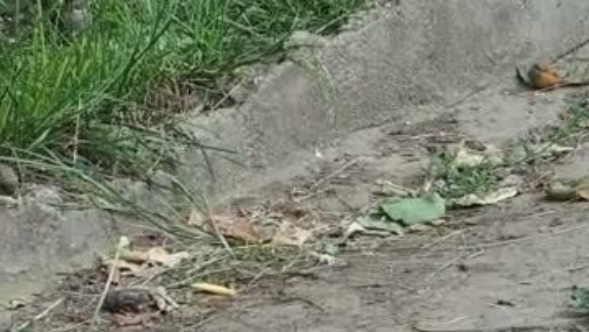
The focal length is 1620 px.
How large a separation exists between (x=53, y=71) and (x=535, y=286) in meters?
1.43

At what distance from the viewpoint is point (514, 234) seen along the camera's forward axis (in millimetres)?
3980

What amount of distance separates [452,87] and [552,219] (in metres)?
1.29

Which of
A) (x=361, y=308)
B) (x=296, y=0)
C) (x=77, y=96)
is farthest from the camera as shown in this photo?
(x=296, y=0)

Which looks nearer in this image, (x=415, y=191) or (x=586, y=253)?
(x=586, y=253)

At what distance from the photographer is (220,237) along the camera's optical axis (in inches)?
159

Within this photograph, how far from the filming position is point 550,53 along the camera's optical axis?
570 cm

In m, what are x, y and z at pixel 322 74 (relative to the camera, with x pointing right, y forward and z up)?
(0.08, 4.80, 0.27)

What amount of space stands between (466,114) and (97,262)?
5.38 ft

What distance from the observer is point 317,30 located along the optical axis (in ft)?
16.2

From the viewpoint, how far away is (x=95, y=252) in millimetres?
3949

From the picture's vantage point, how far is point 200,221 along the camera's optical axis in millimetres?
4153

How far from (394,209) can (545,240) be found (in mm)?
479

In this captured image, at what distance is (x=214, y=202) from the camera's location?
4.32m

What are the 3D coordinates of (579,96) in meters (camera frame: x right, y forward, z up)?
(0.93, 5.28, 0.23)

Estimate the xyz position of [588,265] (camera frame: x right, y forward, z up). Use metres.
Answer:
(0.66, 3.62, -0.22)

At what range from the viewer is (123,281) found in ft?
12.5

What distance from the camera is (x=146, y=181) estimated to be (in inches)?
163

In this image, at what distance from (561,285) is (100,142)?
1.28 m

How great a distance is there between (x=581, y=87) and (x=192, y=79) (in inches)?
58.4

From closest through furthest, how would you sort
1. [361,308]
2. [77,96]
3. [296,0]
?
[361,308] < [77,96] < [296,0]

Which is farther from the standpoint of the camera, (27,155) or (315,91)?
(315,91)
